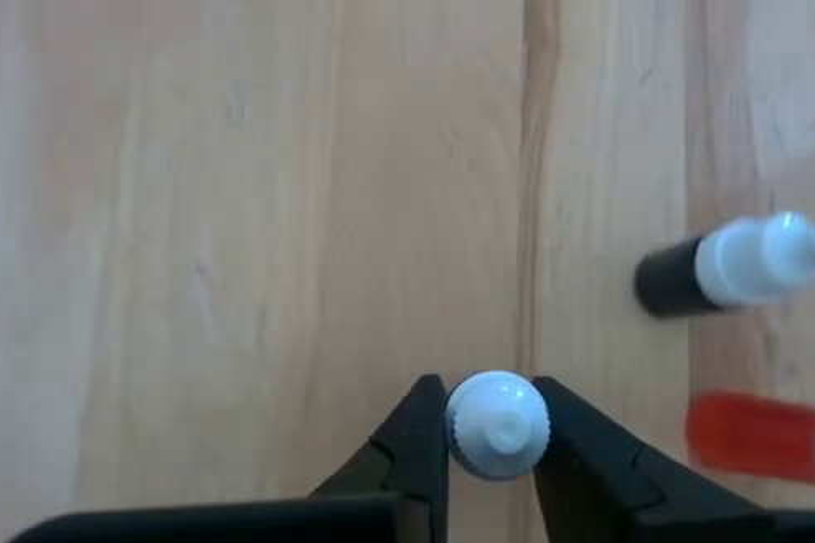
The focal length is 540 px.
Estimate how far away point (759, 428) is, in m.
0.12
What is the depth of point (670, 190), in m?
0.14
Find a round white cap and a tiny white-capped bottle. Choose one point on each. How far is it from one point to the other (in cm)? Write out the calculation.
Round white cap: at (497, 421), depth ~ 8.4 cm
Tiny white-capped bottle: at (746, 264), depth ~ 10.3 cm
Gap in the image plane ~ 5.7 cm
Depth gap = 10.3 - 8.4 = 1.9 cm
Total distance = sqrt(gap in the image plane**2 + depth gap**2) = sqrt(5.7**2 + 1.9**2) = 6.0 cm
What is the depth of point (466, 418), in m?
0.09
